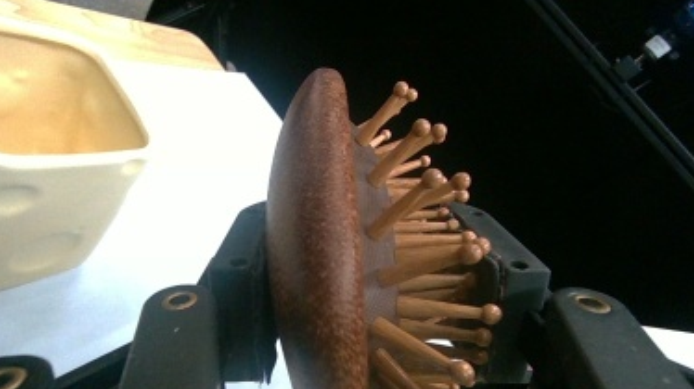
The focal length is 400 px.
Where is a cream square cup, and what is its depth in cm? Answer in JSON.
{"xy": [23, 171], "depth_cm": 14.4}
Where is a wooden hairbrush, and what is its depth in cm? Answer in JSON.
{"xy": [373, 254], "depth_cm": 8.7}
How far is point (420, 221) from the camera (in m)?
0.10
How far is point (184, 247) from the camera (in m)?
0.31
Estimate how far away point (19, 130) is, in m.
0.22
